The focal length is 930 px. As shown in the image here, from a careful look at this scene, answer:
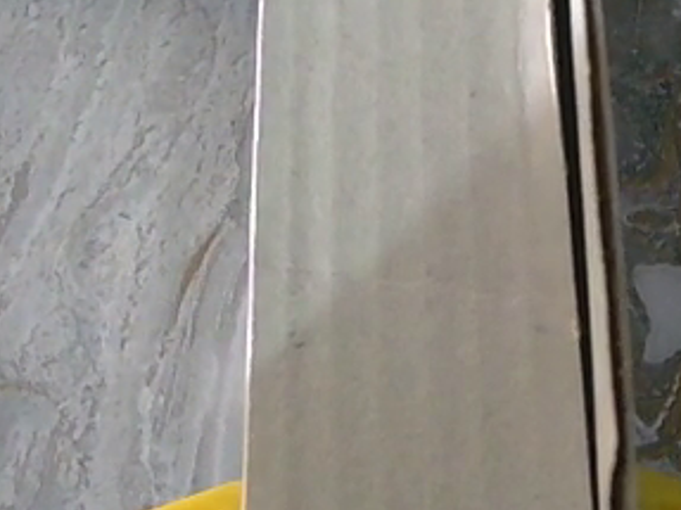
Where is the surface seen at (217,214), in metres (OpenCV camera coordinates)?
(-0.030, -0.010, 0.234)

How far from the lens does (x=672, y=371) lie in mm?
195

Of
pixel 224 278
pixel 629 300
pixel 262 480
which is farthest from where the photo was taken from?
pixel 224 278

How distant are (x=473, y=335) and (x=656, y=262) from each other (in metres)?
0.142

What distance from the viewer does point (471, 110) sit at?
0.077 meters

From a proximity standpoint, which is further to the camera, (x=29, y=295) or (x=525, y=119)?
(x=29, y=295)

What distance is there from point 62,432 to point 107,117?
0.265 feet

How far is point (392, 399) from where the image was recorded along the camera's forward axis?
0.234 feet

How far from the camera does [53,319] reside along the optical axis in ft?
0.786

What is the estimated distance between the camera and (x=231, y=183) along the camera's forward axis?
9.24 inches

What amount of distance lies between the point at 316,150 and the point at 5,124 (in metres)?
0.203

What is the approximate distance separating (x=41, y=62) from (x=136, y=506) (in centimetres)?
12.2

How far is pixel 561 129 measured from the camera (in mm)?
75

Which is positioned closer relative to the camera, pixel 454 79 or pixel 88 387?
pixel 454 79

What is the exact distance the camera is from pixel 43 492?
229mm

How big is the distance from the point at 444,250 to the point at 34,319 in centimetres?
18.8

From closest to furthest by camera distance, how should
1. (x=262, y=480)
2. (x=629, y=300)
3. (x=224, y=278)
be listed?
1. (x=262, y=480)
2. (x=629, y=300)
3. (x=224, y=278)

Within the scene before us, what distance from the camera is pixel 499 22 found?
78mm

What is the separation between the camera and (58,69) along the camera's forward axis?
0.258 meters

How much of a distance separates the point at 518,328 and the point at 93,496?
6.96 inches

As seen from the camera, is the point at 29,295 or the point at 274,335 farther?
the point at 29,295

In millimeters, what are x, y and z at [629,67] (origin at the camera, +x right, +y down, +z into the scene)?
(69, -44, 212)

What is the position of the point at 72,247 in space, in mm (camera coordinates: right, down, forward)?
(-67, -2, 243)
